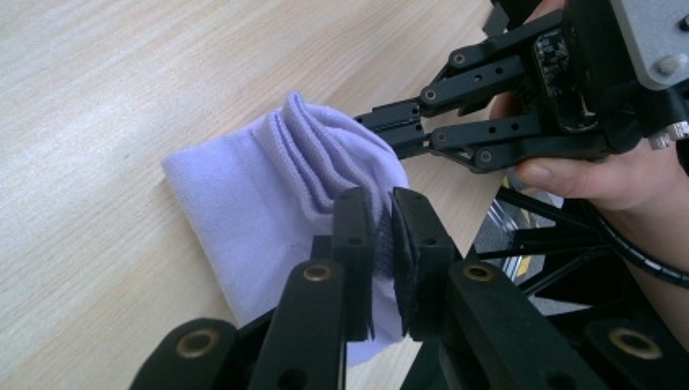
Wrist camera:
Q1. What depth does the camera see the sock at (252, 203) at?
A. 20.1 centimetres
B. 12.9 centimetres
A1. B.

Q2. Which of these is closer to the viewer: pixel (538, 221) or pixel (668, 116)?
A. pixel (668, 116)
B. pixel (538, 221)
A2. A.

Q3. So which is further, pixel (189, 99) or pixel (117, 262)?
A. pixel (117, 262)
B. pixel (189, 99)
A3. B.

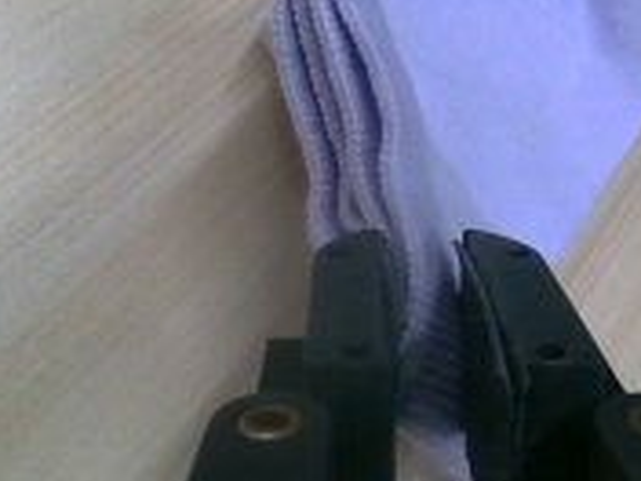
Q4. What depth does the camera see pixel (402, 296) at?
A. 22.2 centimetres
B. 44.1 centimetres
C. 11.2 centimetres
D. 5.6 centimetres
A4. C.

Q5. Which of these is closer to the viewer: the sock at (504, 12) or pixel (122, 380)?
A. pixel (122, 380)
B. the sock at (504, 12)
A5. A.

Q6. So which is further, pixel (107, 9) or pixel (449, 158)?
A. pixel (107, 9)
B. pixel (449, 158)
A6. B.

